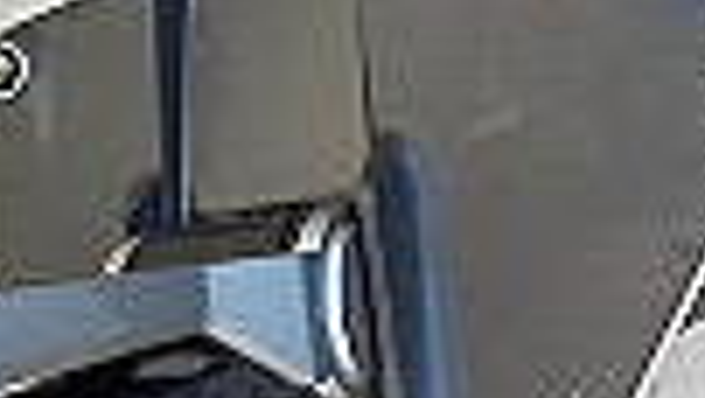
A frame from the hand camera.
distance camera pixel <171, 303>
268 millimeters
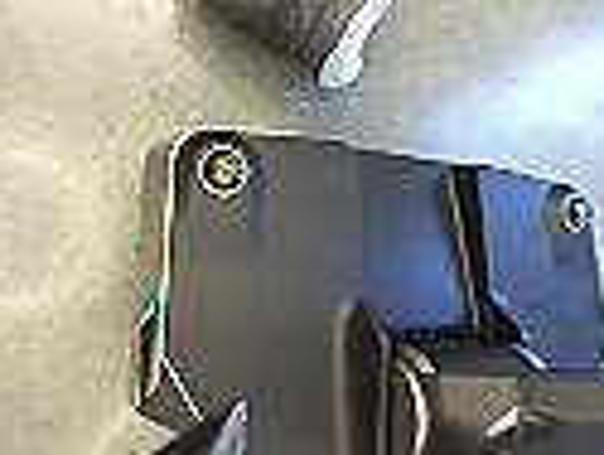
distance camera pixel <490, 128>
1050 millimeters
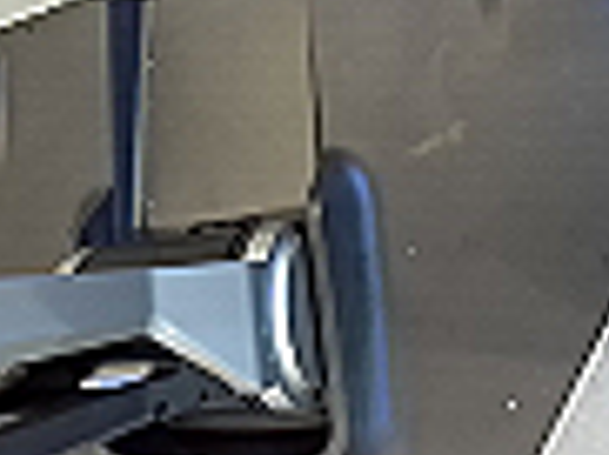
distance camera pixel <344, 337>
408 millimeters
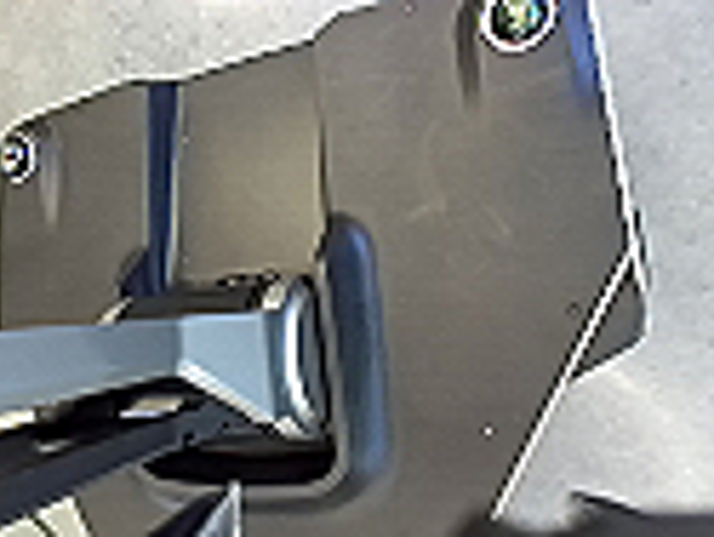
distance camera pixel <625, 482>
627 millimeters
